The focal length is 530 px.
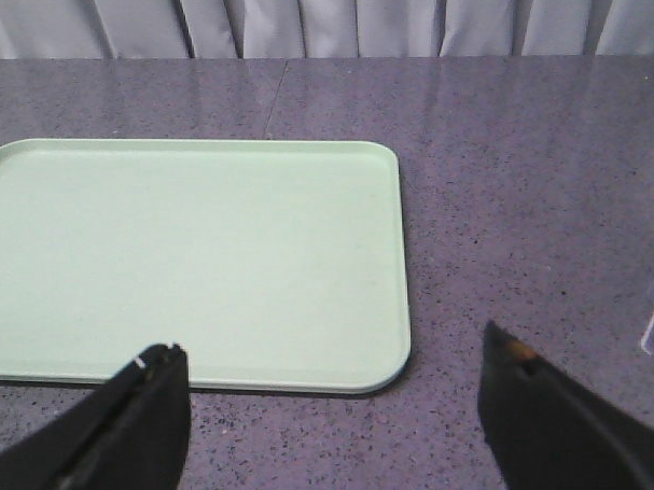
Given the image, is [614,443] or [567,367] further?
[567,367]

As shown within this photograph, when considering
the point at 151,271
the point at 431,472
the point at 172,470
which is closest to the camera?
the point at 172,470

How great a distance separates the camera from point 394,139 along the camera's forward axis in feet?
1.709

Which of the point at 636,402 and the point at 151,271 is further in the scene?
the point at 151,271

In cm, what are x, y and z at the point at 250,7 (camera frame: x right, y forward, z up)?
(-9.6, 66.1, 29.8)

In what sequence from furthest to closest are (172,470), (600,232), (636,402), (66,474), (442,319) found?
(600,232), (442,319), (636,402), (172,470), (66,474)

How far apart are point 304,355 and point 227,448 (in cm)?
6.8

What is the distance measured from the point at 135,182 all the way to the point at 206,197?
2.85 inches

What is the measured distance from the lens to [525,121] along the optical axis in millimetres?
540

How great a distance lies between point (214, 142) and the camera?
0.493 meters

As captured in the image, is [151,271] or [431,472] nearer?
[431,472]

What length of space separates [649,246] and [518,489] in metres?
0.355

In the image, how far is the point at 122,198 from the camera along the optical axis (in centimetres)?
44.4

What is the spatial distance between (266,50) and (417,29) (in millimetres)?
196

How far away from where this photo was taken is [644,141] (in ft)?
1.644

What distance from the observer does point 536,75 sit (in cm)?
62.1

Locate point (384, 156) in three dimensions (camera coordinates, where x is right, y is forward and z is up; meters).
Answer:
(0.052, 0.480, 0.080)

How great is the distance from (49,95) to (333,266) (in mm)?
454

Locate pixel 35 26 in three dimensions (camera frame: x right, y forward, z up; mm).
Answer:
(-383, 691, 287)

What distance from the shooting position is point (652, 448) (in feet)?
0.236

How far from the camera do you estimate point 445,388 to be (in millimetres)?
304

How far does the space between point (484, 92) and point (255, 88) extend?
10.29 inches

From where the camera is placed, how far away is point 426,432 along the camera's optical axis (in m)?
0.284
